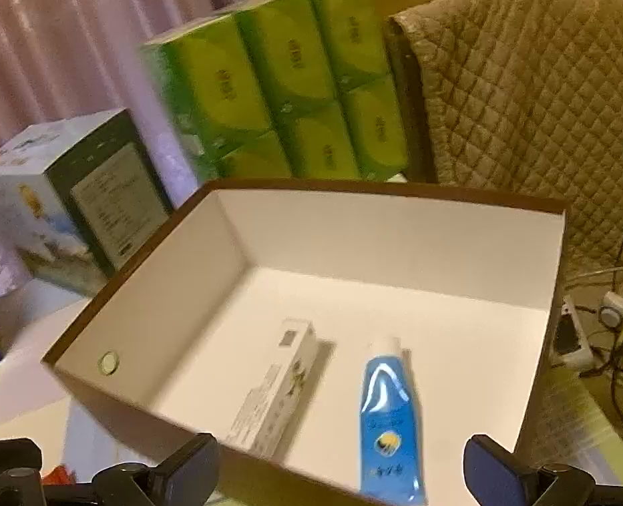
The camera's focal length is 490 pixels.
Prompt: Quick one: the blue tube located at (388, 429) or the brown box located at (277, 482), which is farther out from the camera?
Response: the blue tube

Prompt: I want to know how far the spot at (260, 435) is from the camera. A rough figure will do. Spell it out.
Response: thirty-four centimetres

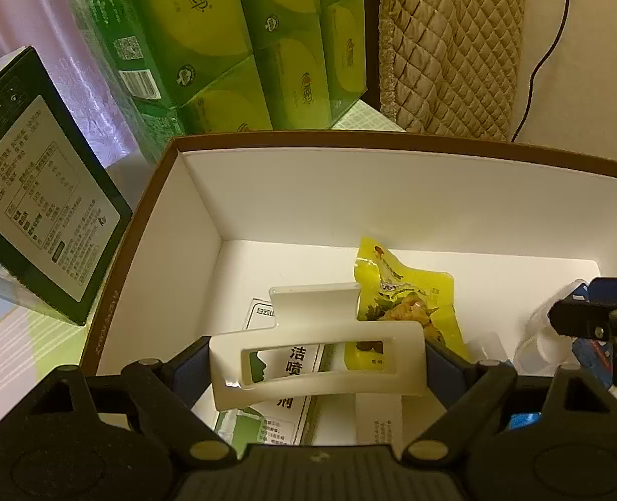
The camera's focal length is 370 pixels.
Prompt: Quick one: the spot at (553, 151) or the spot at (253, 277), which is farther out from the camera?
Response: the spot at (253, 277)

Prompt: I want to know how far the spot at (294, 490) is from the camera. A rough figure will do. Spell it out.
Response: five centimetres

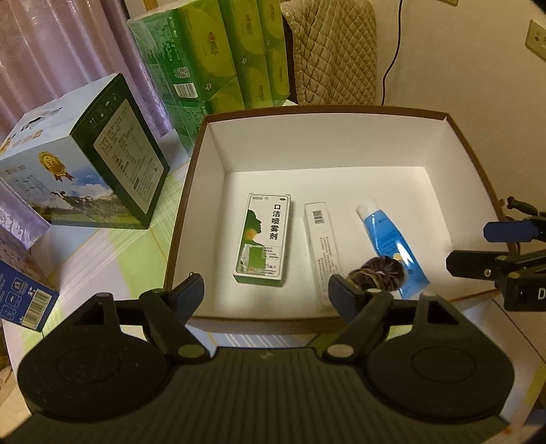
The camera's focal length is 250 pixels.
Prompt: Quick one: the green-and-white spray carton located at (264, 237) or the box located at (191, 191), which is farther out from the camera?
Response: the green-and-white spray carton

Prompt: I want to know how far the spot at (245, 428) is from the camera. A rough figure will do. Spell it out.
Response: four centimetres

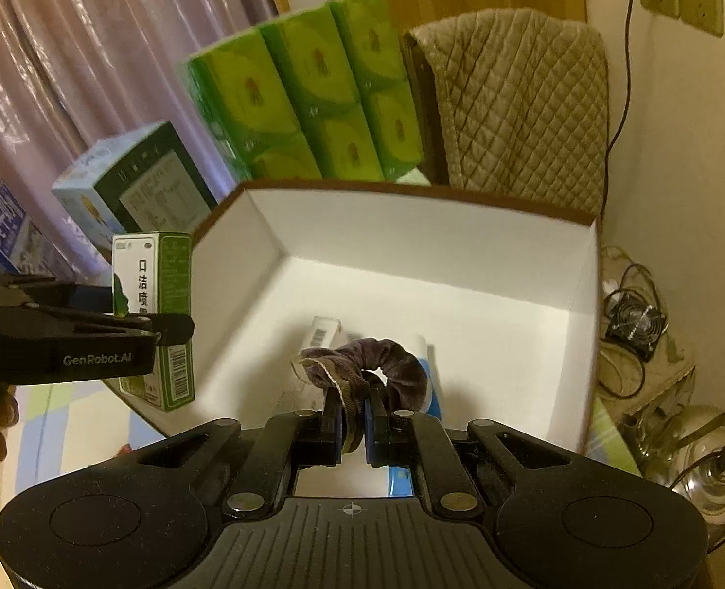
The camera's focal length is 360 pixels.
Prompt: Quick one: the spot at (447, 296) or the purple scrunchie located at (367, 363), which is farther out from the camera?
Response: the spot at (447, 296)

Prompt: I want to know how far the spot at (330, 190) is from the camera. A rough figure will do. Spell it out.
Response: thirty-two centimetres

